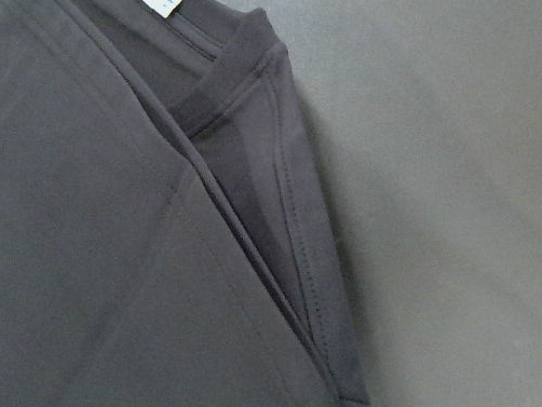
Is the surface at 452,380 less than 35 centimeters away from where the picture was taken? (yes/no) Yes.
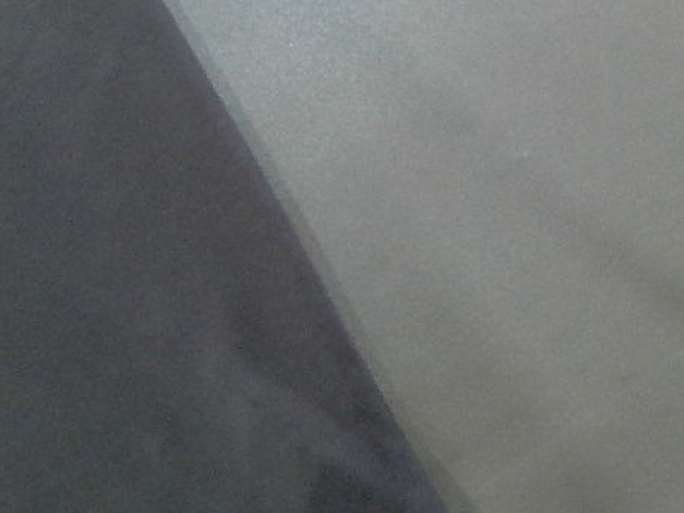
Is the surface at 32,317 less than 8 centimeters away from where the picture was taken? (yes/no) No.
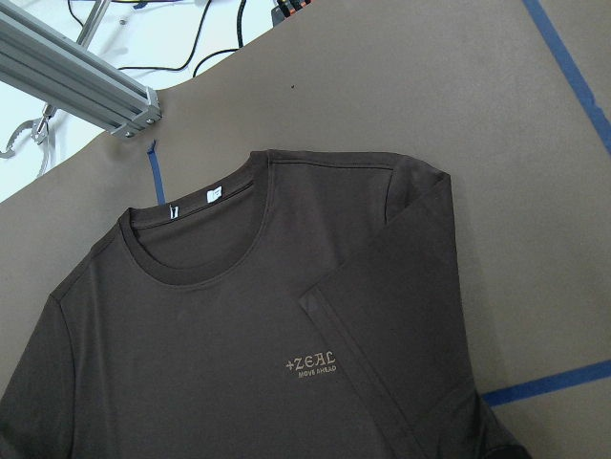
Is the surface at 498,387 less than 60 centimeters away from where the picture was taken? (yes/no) Yes.
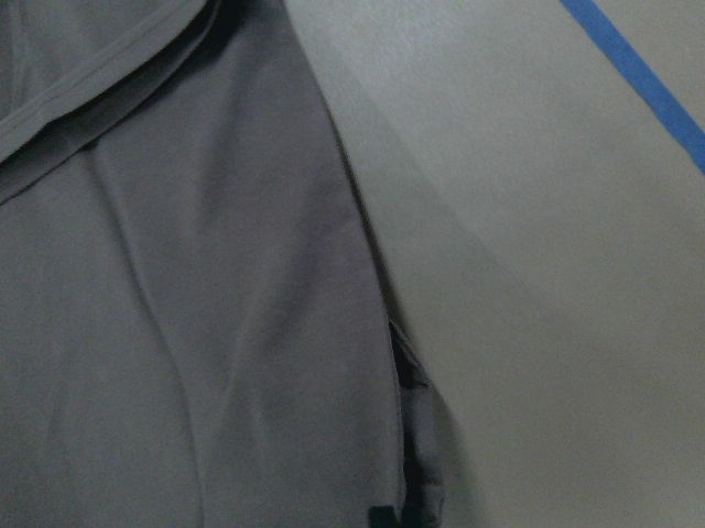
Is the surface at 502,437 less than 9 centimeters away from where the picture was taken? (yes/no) No.
